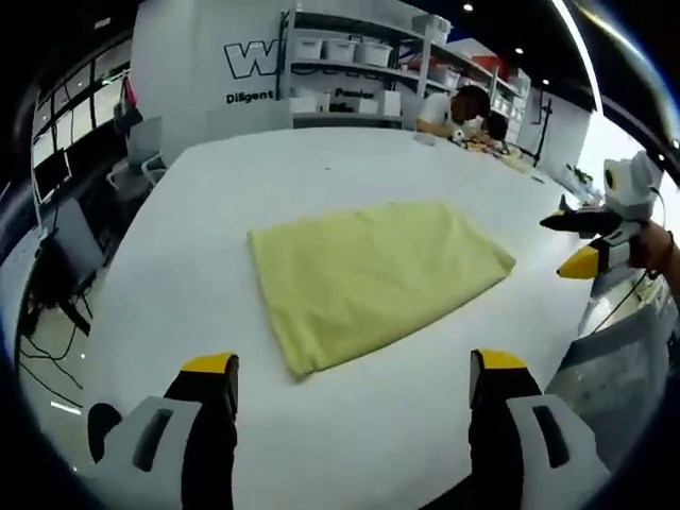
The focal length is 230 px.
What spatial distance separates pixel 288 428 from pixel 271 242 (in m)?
0.228

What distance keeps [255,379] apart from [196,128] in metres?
2.649

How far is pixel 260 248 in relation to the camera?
0.284 meters

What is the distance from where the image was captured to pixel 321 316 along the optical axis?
22.0 cm

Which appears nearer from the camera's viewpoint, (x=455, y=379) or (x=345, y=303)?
(x=455, y=379)

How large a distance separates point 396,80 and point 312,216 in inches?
123.48

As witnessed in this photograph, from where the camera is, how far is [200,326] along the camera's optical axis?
0.638 feet

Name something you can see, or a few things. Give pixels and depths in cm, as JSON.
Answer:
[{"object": "yellow garment", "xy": [372, 276], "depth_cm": 26.7}, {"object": "white table", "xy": [181, 223], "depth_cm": 32.5}]

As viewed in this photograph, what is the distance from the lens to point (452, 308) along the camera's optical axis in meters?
0.237

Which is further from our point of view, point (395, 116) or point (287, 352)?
point (395, 116)

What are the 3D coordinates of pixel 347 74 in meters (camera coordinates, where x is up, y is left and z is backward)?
(2.222, -0.038, -2.136)

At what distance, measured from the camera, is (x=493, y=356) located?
3.30 inches

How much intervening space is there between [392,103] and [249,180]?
2.308m

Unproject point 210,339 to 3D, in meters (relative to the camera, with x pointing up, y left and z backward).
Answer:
(-0.086, 0.135, -0.186)

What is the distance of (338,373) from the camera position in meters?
0.179

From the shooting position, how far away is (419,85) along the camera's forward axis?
75.14 inches

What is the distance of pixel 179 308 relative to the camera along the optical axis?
0.205 meters

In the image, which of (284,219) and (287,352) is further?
(284,219)
